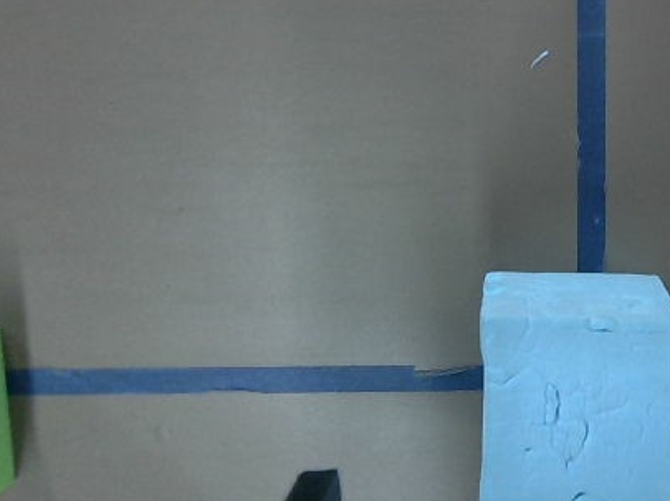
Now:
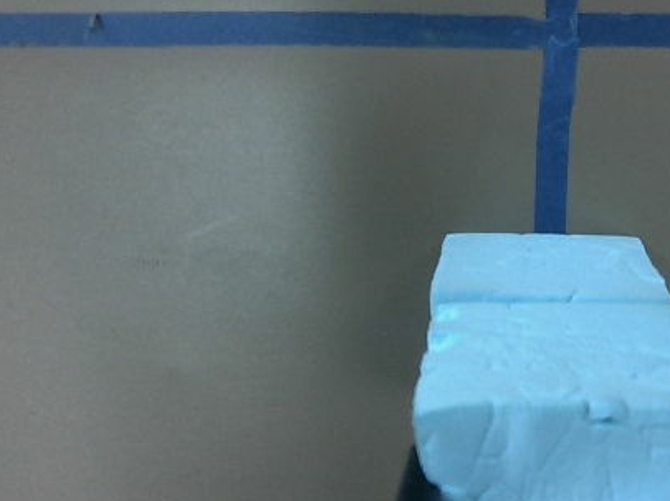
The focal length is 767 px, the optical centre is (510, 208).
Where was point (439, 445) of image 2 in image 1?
moved
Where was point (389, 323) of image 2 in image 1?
out of view
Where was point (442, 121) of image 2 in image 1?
out of view
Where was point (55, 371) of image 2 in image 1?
out of view
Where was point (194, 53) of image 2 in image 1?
out of view
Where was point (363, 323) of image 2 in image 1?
out of view
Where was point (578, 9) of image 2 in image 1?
out of view
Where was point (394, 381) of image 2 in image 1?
out of view
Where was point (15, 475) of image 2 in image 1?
out of view
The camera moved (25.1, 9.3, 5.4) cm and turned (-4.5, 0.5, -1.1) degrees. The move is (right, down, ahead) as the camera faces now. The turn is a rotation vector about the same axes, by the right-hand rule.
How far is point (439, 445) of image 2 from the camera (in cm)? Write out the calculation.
Same point in image 1: it moved, so can't triangulate
Depth ≈ 14.0 cm
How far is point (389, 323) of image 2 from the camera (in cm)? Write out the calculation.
Same point in image 1: out of view, so can't triangulate
Depth ≈ 24.9 cm
